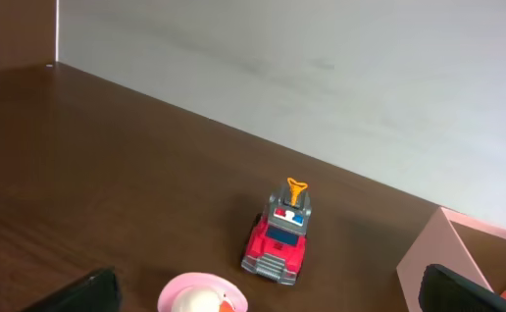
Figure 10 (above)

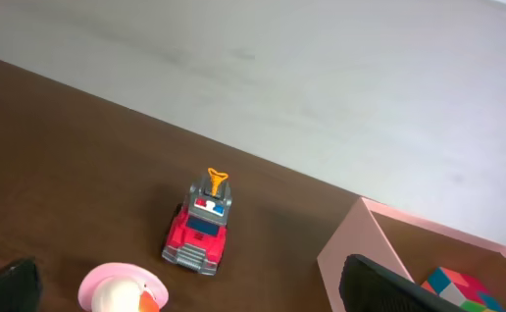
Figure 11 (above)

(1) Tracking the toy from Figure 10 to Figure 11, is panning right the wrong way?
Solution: Yes.
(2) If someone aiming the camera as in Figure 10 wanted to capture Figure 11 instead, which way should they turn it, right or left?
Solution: Right.
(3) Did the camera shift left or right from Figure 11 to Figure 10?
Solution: Left.
